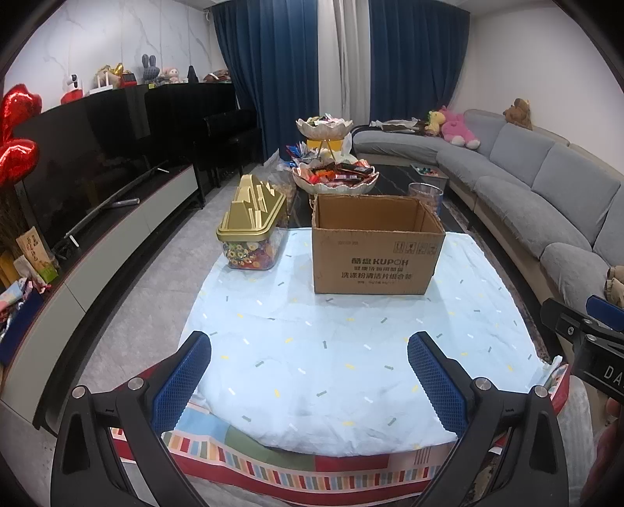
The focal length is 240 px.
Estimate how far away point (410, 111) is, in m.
2.219
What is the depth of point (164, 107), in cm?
128.9
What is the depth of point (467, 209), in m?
1.492
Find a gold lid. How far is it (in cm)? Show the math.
Position in the image: (256, 204)
Edge pixels: (230, 205), (274, 225)
Size in the image = √((274 - 230)² + (225 - 205)²) = 48 px
True size ≈ 10.4 cm
Distance from the camera = focal length · true size / size in the image = 240 · 10.4 / 48 = 52.0 cm
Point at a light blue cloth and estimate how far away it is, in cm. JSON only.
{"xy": [308, 372], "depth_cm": 34.9}
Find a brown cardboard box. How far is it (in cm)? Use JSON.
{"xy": [371, 243], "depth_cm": 38.7}
